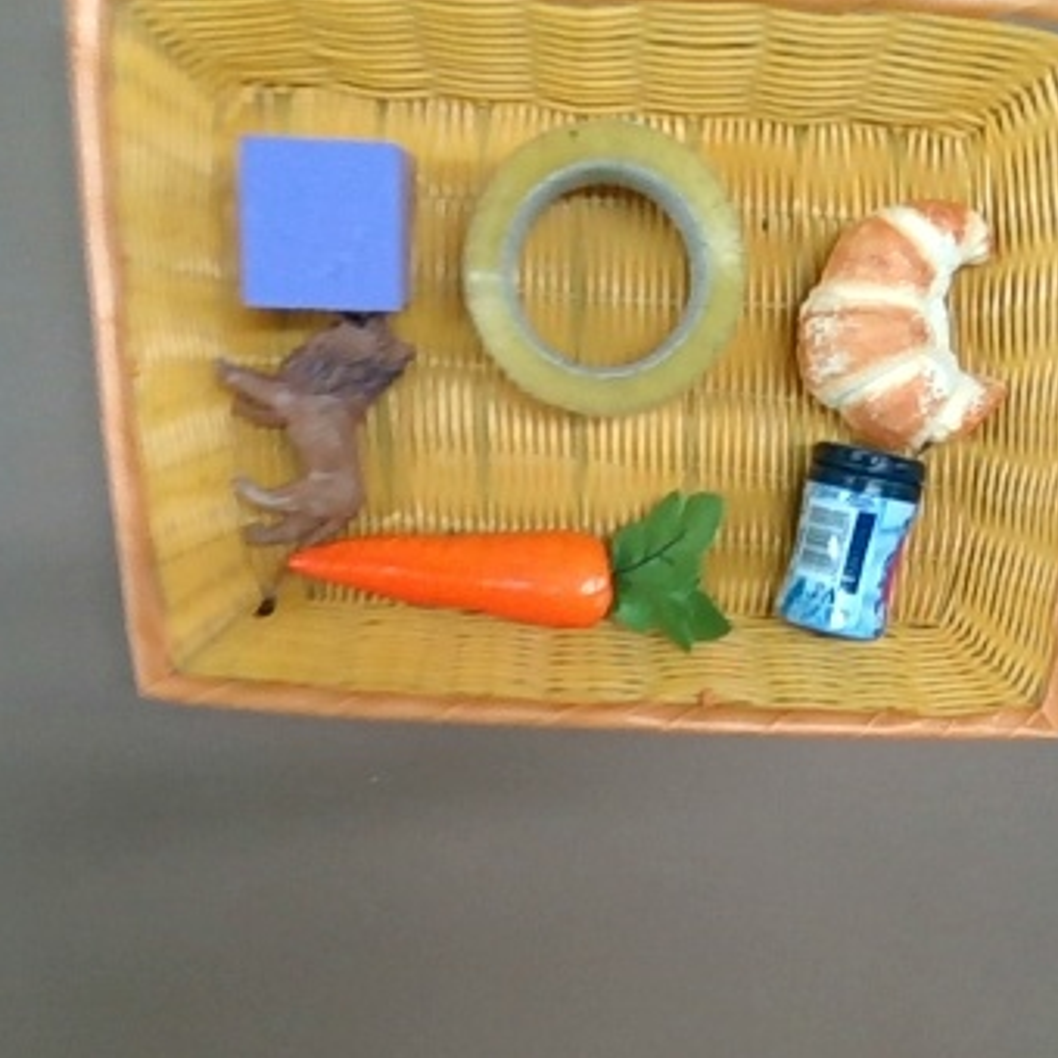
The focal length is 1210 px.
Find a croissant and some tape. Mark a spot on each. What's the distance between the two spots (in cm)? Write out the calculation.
Croissant: pixel (875, 340), depth ≈ 48.0 cm
Tape: pixel (599, 154), depth ≈ 46.3 cm
Gap in the image plane ≈ 13.0 cm
Depth gap = 48.0 - 46.3 = 1.7 cm
Straight-line distance = sqrt(gap in the image plane^2 + depth gap^2) = sqrt(13.0^2 + 1.7^2) = 13.1 cm
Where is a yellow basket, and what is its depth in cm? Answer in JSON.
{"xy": [841, 98], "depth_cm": 48.5}
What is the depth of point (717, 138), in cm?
50.6
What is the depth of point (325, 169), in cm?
44.4
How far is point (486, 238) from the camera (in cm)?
47.2
